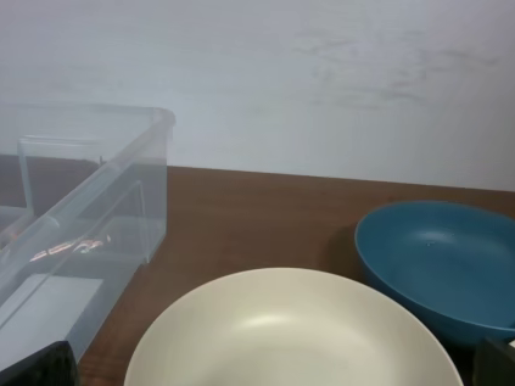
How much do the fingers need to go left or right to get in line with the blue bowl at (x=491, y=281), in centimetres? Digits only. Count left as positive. -22.7
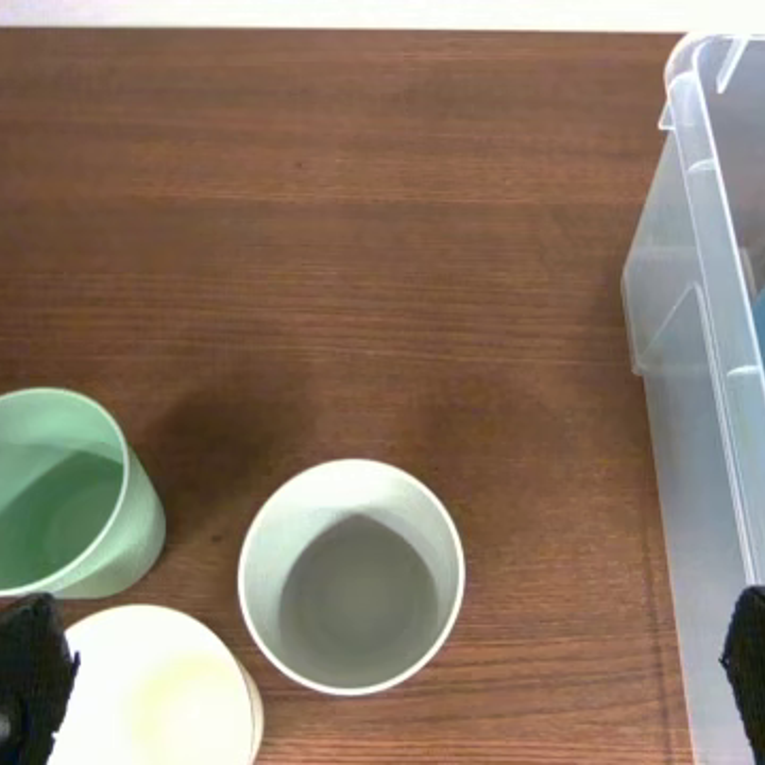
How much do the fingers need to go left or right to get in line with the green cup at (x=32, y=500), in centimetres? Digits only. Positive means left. +16.6
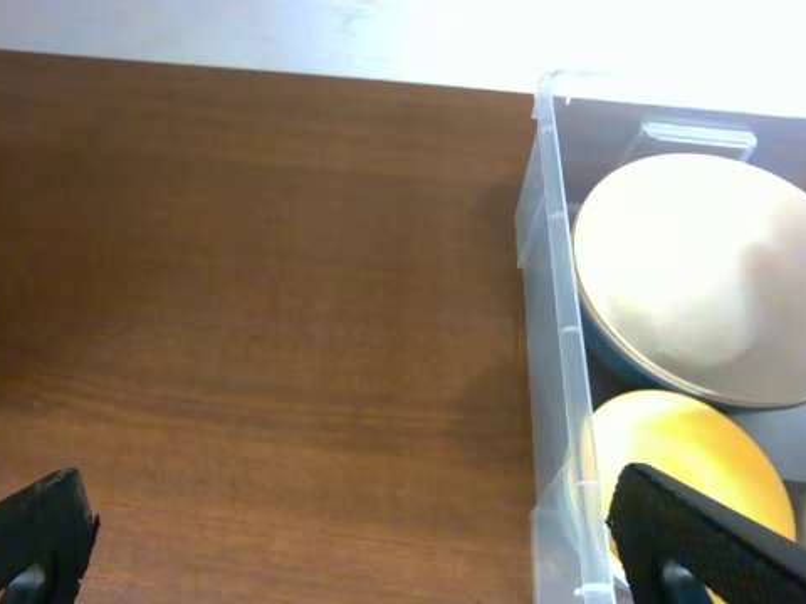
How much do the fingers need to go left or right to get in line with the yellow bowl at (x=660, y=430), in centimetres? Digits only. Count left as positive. -19.0
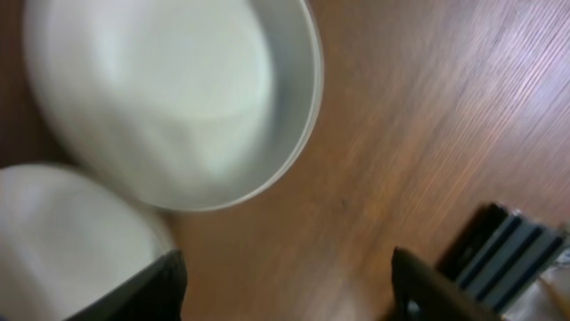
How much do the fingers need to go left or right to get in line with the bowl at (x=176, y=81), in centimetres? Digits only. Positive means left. +9.1
